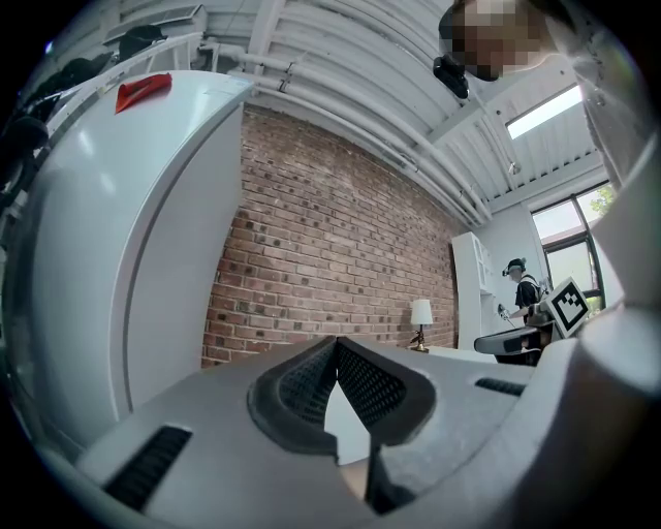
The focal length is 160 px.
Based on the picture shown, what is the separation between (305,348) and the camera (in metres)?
0.09

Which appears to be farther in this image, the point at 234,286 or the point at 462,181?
the point at 462,181

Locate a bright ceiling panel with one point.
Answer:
(547, 111)

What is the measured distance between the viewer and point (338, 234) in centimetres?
95.9

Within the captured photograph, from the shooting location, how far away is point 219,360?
54.4 cm

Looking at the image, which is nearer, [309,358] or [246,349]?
[309,358]

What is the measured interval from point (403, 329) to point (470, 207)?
208.0cm

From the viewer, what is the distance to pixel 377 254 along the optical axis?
41.89 inches

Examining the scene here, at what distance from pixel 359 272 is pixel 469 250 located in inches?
54.29

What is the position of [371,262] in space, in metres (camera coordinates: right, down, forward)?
(0.267, 0.003, 1.026)

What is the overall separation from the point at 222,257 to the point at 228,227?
14.8cm

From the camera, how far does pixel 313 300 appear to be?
2.633 feet

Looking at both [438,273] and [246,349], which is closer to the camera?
[246,349]

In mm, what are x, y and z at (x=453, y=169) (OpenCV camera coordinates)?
(1327, -1006, 1285)

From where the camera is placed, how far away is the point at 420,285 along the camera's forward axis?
1217 millimetres

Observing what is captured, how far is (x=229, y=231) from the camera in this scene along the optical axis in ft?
2.25

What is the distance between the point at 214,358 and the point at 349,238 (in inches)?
38.58

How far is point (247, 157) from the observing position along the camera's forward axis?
0.79 meters
